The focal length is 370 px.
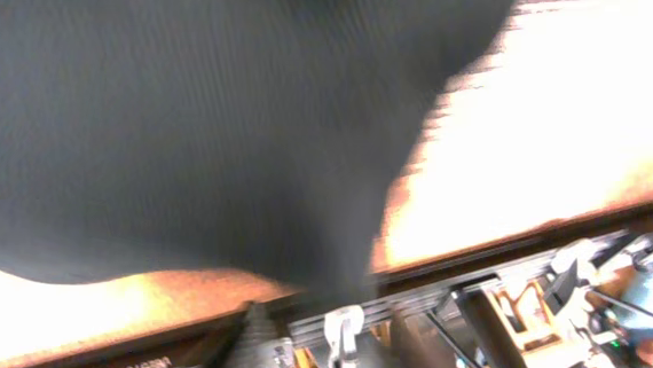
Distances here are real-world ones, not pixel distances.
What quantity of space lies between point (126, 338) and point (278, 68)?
0.671 feet

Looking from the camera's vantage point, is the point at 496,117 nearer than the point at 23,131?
No

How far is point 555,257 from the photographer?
1.005 ft

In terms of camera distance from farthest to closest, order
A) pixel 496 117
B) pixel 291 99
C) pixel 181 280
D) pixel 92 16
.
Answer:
pixel 181 280, pixel 496 117, pixel 291 99, pixel 92 16

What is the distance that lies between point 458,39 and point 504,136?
0.075 m

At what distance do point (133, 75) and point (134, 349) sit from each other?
0.193 metres

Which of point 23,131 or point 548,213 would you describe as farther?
point 548,213

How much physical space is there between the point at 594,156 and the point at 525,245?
10.3 cm

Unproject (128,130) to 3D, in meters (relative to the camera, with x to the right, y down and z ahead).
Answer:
(-0.063, -0.017, 0.118)

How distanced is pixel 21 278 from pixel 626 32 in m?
0.272

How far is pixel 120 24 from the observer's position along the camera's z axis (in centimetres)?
9.7

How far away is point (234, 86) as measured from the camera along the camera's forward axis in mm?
114

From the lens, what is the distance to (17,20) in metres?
0.090

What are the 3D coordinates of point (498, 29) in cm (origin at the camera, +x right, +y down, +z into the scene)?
(6.0, -5.4, 12.8)

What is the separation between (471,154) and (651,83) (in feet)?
0.316

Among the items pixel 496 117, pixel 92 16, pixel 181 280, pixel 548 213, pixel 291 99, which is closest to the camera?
pixel 92 16

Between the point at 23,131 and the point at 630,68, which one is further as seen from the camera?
the point at 630,68

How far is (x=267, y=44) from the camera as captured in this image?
107mm

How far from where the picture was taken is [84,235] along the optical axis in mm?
144

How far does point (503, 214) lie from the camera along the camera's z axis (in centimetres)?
24.8

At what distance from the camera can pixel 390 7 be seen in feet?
0.358

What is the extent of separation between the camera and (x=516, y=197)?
0.234 m

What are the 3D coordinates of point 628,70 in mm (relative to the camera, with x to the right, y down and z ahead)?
(139, -52, 170)
